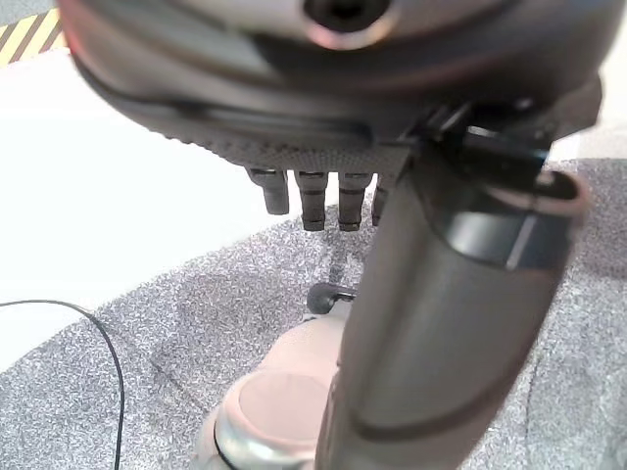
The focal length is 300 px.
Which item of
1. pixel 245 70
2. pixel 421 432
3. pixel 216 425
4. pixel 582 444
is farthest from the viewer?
pixel 582 444

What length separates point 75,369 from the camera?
506 millimetres

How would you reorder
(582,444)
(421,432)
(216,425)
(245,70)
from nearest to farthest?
(245,70), (421,432), (216,425), (582,444)

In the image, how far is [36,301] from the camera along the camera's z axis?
509 millimetres

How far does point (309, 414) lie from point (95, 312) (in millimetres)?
519

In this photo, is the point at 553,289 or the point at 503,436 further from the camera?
the point at 503,436

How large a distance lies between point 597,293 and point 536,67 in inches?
24.25

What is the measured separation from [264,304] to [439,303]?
0.484 metres

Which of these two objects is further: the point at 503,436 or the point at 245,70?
the point at 503,436

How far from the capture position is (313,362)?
0.213 meters

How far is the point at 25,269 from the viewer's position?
51.0cm

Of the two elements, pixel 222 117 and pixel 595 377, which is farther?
pixel 595 377

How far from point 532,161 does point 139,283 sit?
0.592 m

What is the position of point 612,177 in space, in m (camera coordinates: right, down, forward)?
(0.480, -0.114, 0.495)

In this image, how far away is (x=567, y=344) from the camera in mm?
496

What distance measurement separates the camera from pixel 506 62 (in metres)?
0.050

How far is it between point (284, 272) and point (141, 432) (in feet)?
1.201

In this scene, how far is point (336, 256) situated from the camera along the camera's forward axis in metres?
0.522

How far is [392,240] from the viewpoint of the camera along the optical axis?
0.237 feet

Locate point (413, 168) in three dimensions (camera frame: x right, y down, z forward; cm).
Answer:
(1.9, -1.7, 6.6)

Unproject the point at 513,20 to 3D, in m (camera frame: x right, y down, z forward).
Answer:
(0.028, -0.034, 0.045)

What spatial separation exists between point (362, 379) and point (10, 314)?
710 millimetres

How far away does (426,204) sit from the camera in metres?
0.062
